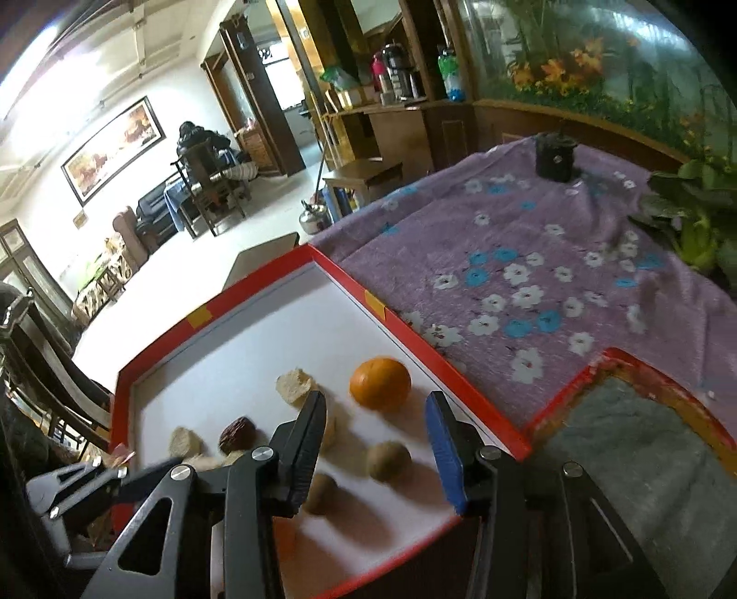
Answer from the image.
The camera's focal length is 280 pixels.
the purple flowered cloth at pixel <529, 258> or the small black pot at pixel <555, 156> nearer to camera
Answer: The purple flowered cloth is closer to the camera.
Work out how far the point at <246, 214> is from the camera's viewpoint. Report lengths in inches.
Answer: About 105.0 inches.
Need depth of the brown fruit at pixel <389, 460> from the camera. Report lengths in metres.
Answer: Close to 0.125 metres.
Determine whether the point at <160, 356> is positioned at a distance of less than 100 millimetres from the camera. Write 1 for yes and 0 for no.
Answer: 0
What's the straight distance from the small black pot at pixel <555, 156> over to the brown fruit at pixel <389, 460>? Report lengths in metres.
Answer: It comes to 0.412 metres.
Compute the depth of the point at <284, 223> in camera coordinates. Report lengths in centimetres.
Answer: Close to 218.8 centimetres.
